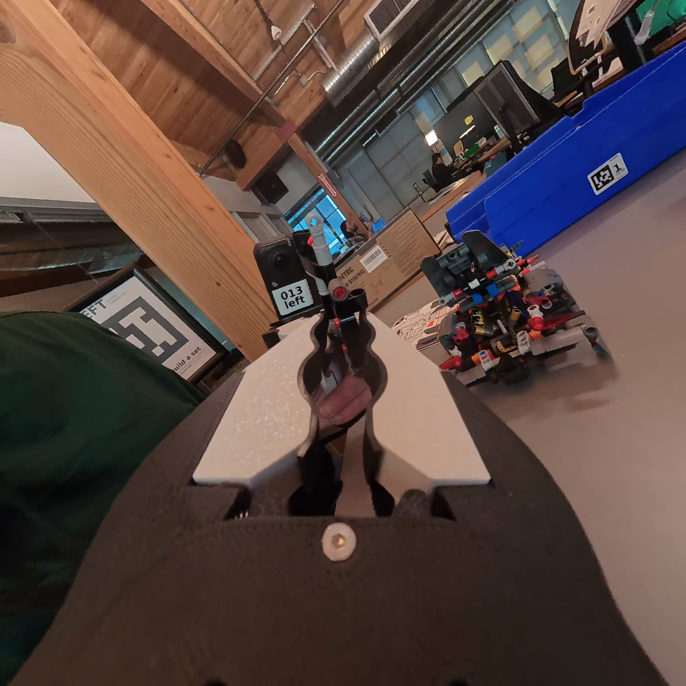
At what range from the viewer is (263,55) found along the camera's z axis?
3.69m

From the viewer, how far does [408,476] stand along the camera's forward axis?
0.07 metres

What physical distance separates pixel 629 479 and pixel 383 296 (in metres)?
0.64

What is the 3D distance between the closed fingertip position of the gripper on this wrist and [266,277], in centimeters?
17.3

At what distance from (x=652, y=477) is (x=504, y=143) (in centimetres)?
492.9

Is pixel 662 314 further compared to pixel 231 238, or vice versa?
pixel 231 238

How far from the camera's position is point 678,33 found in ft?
4.80

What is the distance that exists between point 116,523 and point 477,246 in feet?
0.86

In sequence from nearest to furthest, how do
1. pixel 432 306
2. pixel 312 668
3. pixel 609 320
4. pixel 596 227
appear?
1. pixel 312 668
2. pixel 609 320
3. pixel 596 227
4. pixel 432 306

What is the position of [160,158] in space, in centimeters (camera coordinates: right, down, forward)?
(-41.2, -41.7, 65.0)

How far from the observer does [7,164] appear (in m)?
1.84

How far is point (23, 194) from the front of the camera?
181.8 centimetres

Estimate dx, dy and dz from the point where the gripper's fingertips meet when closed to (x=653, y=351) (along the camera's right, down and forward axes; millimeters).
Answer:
(200, 20, 33)

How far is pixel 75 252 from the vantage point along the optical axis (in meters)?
2.83

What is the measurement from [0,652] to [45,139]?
2.923 feet

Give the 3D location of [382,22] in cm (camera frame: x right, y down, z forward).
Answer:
(47.7, -386.9, 347.7)

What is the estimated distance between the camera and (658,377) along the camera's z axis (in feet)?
0.56

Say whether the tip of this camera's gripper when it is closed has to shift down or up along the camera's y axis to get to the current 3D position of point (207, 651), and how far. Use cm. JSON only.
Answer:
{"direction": "down", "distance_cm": 5.6}

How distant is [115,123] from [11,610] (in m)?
0.80

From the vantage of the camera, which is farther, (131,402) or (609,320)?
(131,402)

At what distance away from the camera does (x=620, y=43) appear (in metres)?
0.71

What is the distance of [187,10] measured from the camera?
8.397 ft

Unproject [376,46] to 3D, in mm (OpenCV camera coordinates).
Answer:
(426, -3776, 3667)

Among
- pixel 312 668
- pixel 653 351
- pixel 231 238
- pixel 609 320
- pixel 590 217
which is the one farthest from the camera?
pixel 231 238

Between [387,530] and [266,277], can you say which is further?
[266,277]

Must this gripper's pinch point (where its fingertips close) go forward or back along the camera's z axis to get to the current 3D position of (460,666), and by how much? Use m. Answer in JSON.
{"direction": "back", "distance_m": 0.115}

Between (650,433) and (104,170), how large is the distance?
3.061 feet
